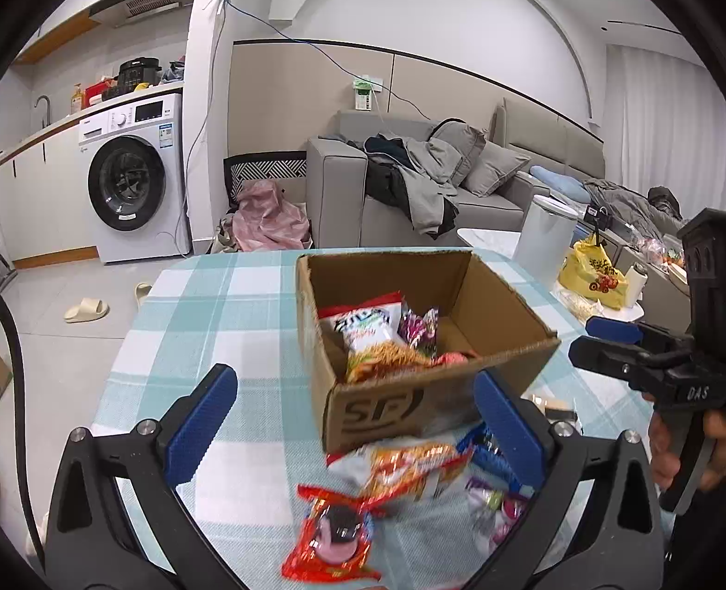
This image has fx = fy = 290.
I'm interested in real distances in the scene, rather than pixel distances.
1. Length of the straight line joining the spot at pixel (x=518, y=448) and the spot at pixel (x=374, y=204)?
It comes to 48.6 in.
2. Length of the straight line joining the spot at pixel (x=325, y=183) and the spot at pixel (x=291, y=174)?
It comes to 32.0 in.
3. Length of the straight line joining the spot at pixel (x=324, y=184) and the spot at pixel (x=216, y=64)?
It comes to 36.6 in.
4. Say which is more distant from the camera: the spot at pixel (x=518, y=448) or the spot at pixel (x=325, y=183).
Looks like the spot at pixel (x=325, y=183).
